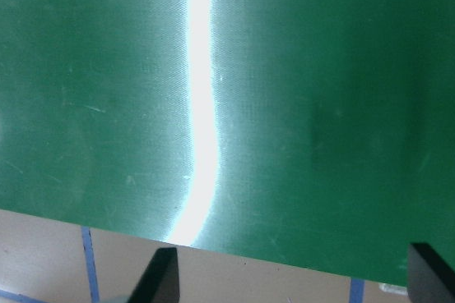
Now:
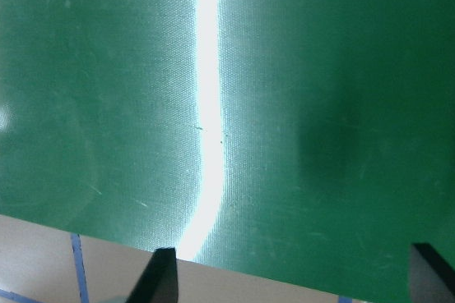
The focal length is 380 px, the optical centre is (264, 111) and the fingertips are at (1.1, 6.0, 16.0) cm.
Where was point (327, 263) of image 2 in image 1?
[334, 247]
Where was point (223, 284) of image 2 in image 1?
[229, 275]
